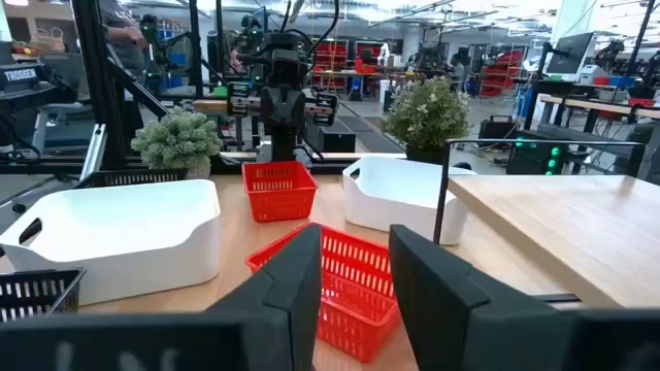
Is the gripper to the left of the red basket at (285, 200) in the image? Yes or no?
No.

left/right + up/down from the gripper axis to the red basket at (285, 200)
Left by 8.3 centimetres, down by 15.2 centimetres.

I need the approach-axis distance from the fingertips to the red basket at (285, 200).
About 39.4 centimetres.

